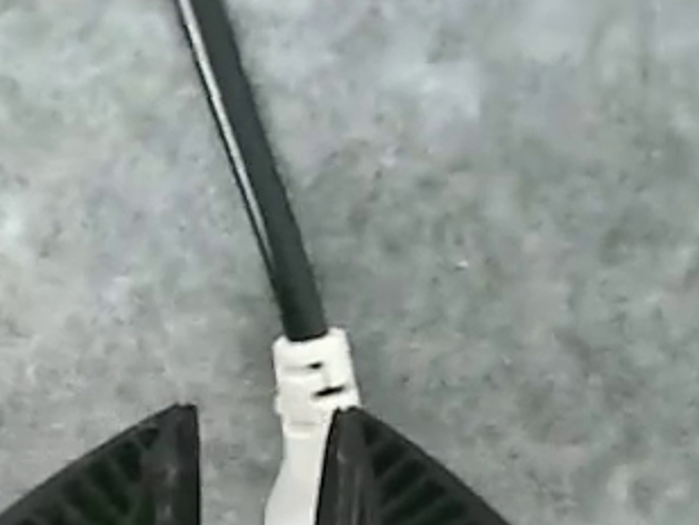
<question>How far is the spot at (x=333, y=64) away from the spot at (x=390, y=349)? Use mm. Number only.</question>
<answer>39</answer>
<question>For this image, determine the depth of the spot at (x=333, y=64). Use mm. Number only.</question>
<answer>123</answer>
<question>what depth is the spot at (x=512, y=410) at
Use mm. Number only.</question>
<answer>141</answer>
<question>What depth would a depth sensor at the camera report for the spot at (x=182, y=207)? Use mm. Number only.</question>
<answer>127</answer>
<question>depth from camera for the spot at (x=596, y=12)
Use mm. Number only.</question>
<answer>125</answer>
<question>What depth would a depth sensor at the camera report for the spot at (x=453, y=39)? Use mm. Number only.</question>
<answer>124</answer>
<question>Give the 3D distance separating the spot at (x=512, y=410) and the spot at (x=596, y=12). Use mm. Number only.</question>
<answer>53</answer>
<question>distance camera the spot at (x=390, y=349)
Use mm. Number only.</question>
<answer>136</answer>
